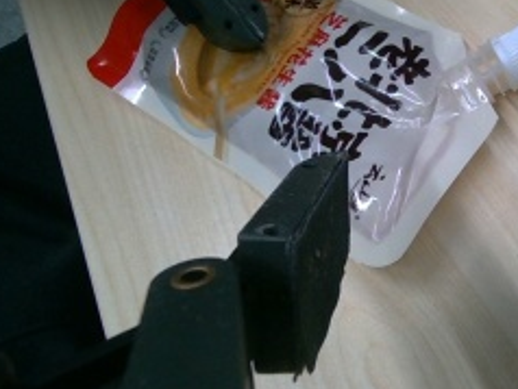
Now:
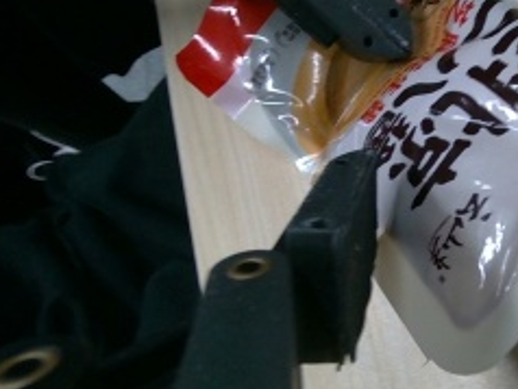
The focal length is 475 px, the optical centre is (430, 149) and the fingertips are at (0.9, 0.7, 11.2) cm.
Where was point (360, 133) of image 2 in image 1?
[260, 117]
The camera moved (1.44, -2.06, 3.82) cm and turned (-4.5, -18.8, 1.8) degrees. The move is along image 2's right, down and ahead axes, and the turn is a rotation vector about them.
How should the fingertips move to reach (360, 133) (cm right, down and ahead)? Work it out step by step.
Same point in image 1: (260, 117)
Lens distortion: small
With the camera's turn undone = (260, 117) rotated by (4.5, 18.8, -1.8) degrees = (421, 85)
Parallax in x = 421 − 360 = 61 px
Pixels from centre = 421 − 430 = -9 px
Depth = (focal length × move right − pixels from centre × move ahead) ÷ parallax = (475 × 1.44 − (-9) × 3.82) ÷ 61 = (684 − (-34.38)) ÷ 61 = 718.38 ÷ 61 = 11.8 cm
Right of the camera = (x − centre x) × depth ÷ focal length = (360 − 430) × 11.8 ÷ 475 = -1.7 cm
Down from the camera = (y − centre y) × depth ÷ focal length = (133 − 149) × 11.8 ÷ 475 = -0.4 cm
From the fingertips = (right, down, depth) − fingertips = (-1.7, -0.4, 11.8) − (0.9, 0.7, 11.2) = (-2.6, -1.1, 0.6) cm
Is that point where the fingertips would close? maybe
